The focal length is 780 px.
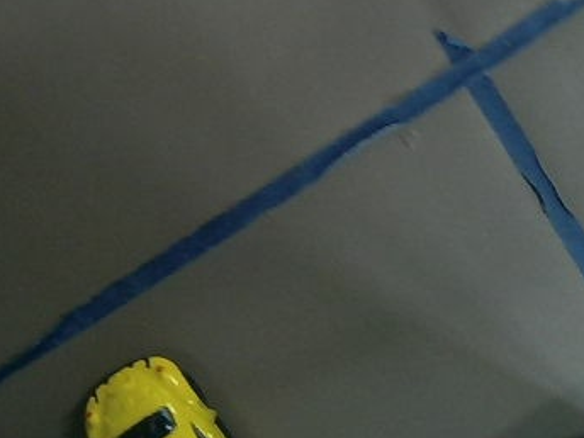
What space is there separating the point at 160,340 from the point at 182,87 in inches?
3.91

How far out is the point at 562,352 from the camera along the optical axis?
1.073 feet

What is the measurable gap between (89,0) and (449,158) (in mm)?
152

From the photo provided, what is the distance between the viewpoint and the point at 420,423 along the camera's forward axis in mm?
322

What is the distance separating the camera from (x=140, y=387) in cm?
28.9

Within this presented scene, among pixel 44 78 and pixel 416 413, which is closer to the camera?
pixel 44 78

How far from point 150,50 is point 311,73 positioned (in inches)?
2.47

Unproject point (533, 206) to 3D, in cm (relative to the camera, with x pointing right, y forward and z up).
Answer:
(9.6, 32.1, 0.5)

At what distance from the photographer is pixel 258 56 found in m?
0.30

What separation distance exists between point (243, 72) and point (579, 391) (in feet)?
0.62

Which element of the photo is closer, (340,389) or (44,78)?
(44,78)

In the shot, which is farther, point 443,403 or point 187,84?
point 443,403

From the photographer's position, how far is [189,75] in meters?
0.30

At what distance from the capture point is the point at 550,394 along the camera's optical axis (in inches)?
12.91

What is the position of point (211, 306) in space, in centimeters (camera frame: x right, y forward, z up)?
(-3.2, 30.8, -3.4)

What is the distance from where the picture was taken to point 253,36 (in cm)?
30.2

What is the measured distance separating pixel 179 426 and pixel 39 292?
2.99 inches

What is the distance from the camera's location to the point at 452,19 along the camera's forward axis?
0.31 metres

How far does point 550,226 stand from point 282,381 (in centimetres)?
12.4

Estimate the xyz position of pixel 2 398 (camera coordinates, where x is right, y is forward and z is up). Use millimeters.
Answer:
(-113, 301, -70)

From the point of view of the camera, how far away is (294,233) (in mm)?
309
